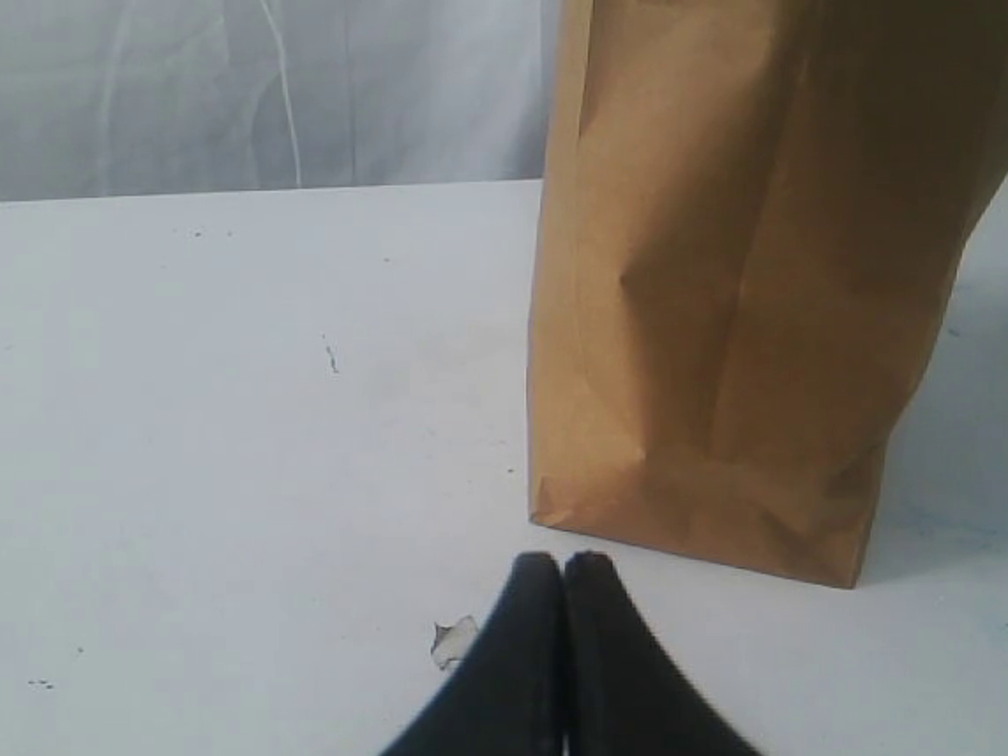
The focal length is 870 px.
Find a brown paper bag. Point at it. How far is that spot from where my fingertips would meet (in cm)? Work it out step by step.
Where the fingertips would meet: at (559, 616), depth ≈ 12.0 cm
Brown paper bag: at (775, 172), depth ≈ 26.5 cm
Forward = object depth - fingertip depth = 26.5 - 12.0 = 14.5 cm
Right of the fingertips ≈ 6.8 cm
Down from the fingertips ≈ -9.6 cm
Total distance = √(forward² + right² + down²) = √(14.5² + 6.8² + (-9.6)²) = 18.7 cm
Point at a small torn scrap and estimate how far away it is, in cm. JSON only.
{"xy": [454, 640], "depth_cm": 32.0}
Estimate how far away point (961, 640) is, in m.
0.341
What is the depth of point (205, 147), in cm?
71.6
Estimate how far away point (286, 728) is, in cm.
28.3
